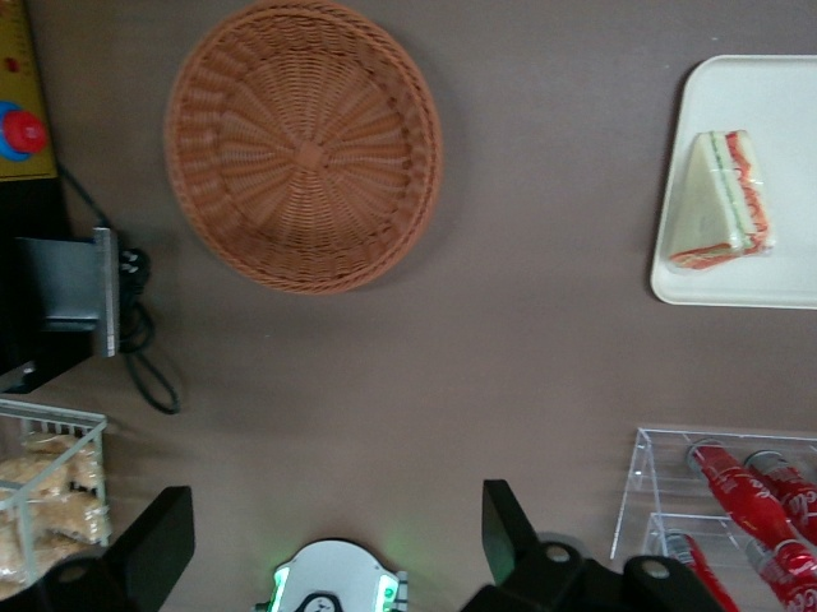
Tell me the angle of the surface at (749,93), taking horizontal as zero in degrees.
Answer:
1
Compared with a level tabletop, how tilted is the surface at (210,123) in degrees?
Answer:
47
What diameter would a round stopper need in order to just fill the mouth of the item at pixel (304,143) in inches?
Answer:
11
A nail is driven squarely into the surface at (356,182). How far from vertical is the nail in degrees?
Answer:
3
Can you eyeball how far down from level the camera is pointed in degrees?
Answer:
71
